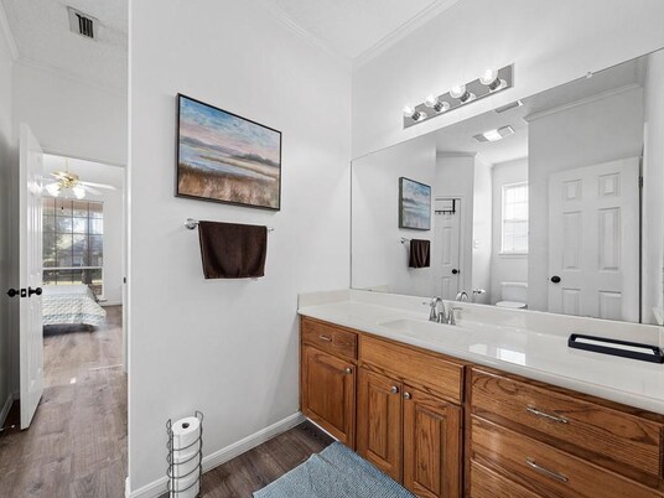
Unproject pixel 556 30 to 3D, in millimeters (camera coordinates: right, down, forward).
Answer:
(1063, -1040, 1528)

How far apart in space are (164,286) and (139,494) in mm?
987

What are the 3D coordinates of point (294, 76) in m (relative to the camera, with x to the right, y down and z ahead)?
(-0.27, -1.19, 2.11)

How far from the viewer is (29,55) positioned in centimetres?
228

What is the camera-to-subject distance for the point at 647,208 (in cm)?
131

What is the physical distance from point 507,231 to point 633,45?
34.6 inches

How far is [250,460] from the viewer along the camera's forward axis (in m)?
1.76

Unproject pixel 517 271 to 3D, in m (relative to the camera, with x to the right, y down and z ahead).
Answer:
(0.96, 0.12, 1.66)

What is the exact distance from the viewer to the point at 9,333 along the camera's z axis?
2267 mm

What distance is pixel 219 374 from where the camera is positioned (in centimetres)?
172

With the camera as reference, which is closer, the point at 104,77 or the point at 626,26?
the point at 626,26

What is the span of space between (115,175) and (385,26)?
568cm

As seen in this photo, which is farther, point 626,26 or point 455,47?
point 455,47

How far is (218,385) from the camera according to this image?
5.62 ft

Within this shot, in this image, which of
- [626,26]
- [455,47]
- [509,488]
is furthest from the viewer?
[455,47]

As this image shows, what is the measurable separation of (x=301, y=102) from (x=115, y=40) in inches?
58.1

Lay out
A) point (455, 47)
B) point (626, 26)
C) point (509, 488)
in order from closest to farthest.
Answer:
point (509, 488)
point (626, 26)
point (455, 47)

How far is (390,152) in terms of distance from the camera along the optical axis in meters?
2.24

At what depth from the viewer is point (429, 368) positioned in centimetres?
136

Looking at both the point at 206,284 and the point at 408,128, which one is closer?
the point at 206,284

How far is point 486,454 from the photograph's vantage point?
1.18 meters

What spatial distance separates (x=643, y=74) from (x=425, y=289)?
4.56 feet

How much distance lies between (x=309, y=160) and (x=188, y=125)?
84cm
